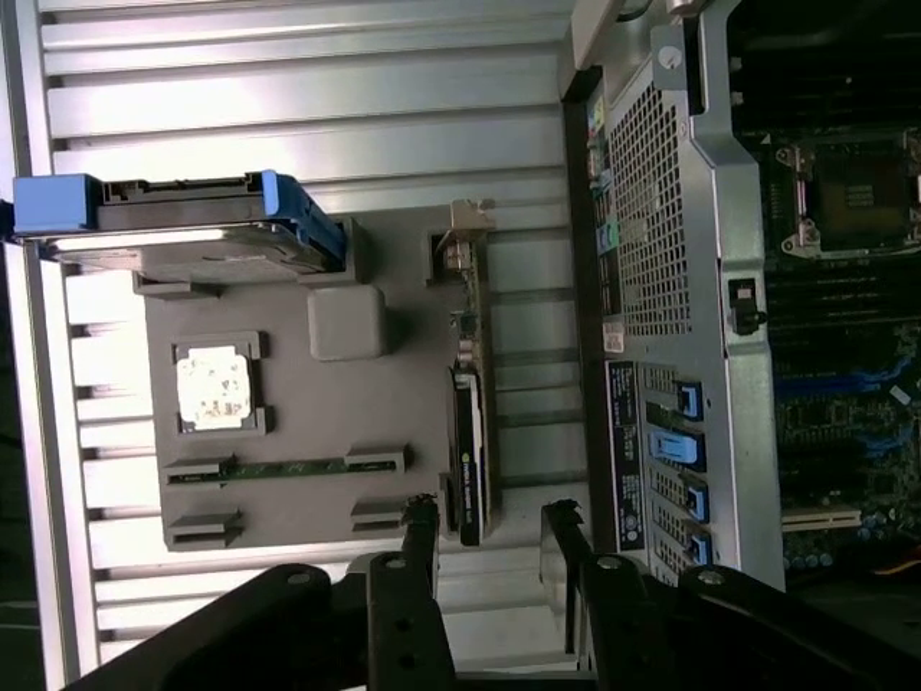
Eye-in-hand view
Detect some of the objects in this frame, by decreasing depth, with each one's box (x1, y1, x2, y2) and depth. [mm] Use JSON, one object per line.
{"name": "metal computer case", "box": [583, 0, 783, 587], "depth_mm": 219}
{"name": "grey square block", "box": [308, 285, 386, 361], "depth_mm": 219}

